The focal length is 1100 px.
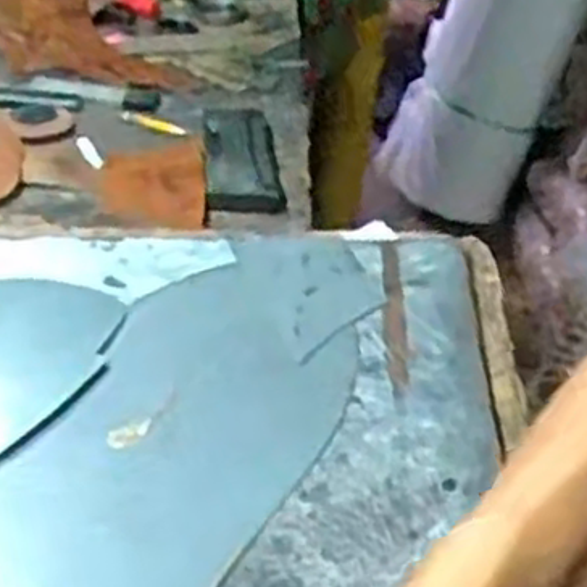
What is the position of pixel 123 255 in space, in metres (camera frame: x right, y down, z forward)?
(-0.106, -0.024, 0.687)

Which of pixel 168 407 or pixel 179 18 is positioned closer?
pixel 168 407

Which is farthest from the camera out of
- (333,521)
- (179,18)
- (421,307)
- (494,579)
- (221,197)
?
(179,18)

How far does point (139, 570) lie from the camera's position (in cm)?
50.1

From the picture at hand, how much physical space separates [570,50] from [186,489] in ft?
6.830

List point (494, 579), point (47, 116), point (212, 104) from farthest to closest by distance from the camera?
point (212, 104) > point (47, 116) > point (494, 579)

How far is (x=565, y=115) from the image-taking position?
8.182ft

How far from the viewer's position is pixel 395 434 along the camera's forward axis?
57.1cm

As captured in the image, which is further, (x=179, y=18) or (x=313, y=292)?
(x=179, y=18)

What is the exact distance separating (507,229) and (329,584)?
1996 mm

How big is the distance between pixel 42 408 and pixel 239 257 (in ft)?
0.532

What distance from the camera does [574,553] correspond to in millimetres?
341

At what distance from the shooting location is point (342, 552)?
0.513 m

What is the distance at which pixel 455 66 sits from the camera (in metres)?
2.375

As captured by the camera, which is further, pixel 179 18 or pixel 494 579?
pixel 179 18

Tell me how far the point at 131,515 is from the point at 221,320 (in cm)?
14.6

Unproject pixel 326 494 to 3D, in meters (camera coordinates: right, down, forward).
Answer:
(0.016, 0.096, 0.539)

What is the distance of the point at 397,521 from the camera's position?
0.528 metres

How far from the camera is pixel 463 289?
2.209 feet

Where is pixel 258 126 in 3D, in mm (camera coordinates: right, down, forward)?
(-29, -137, 902)

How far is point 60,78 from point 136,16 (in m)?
0.201

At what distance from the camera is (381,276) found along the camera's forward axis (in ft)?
2.217

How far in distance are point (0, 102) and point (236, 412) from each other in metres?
0.442
